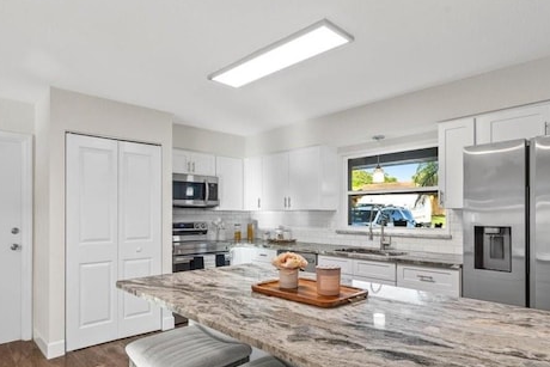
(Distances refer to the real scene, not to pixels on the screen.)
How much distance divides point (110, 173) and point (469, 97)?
347 cm

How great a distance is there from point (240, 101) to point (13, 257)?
9.33ft

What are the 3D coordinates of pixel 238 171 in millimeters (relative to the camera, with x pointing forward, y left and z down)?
(5407, 530, -166)

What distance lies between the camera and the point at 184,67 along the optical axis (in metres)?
3.03

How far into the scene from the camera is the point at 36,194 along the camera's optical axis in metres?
3.85

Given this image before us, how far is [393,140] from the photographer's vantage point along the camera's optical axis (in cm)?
408

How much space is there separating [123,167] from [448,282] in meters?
3.28

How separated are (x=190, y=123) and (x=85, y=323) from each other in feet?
8.53

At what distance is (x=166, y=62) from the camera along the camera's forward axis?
2954 mm

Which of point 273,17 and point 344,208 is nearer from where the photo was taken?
point 273,17

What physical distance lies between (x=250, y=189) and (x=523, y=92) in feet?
11.5

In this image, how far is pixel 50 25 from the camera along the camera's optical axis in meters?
2.42

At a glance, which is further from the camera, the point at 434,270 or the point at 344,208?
the point at 344,208

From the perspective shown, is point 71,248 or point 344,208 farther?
point 344,208

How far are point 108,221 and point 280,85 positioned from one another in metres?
2.17

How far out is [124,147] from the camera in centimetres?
387

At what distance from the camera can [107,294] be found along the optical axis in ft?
11.9

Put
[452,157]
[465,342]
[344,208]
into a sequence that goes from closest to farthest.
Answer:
1. [465,342]
2. [452,157]
3. [344,208]

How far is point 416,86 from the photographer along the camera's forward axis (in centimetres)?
344

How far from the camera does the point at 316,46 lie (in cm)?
243

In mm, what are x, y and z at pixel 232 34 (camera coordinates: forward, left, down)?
(2479, 274, -975)

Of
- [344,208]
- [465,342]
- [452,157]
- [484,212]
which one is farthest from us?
[344,208]

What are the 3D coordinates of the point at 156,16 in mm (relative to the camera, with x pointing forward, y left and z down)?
(2293, 709, -998)
